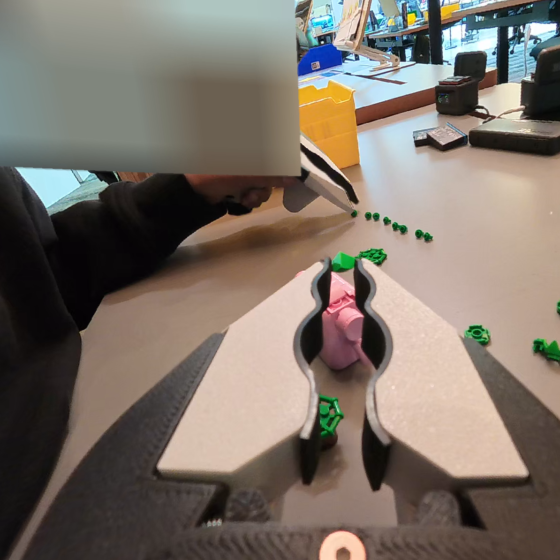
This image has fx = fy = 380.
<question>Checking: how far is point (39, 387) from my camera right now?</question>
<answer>Approx. 0.305 metres.</answer>
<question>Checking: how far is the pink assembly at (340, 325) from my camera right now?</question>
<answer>Approx. 0.214 metres.</answer>
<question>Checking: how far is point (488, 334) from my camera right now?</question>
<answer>Approx. 0.215 metres.</answer>
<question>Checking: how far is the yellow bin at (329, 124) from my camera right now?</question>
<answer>Approx. 0.545 metres.</answer>
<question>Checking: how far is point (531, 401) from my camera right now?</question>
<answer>Approx. 0.068 metres.</answer>
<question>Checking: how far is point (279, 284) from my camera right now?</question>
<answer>Approx. 0.355 metres.</answer>
